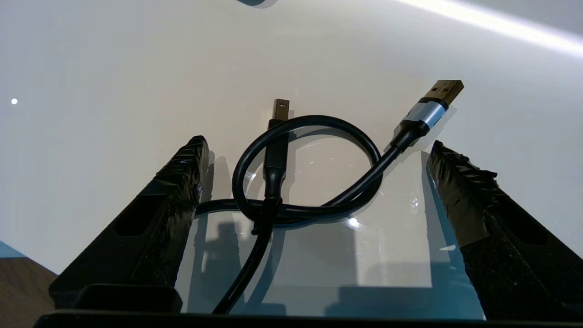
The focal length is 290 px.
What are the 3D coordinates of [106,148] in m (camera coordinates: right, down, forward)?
(-0.087, -0.008, 0.137)

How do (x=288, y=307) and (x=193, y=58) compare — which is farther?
(x=193, y=58)

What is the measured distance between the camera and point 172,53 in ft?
0.495

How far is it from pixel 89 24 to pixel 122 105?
0.049 m

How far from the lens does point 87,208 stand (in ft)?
0.420

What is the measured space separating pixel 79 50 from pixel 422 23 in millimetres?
187

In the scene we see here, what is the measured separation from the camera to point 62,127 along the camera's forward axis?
13.8 cm

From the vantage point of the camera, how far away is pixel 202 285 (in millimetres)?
127

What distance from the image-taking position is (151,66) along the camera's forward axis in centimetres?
14.9

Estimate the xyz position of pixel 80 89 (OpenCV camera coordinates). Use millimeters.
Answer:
(-105, -38, 144)

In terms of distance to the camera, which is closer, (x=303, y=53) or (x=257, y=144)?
(x=257, y=144)

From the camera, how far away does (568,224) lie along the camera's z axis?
139mm

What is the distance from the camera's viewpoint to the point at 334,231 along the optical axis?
13.4cm

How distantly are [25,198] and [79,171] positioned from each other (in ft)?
0.074

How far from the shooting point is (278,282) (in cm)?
12.8

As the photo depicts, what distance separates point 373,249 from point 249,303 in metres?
0.060
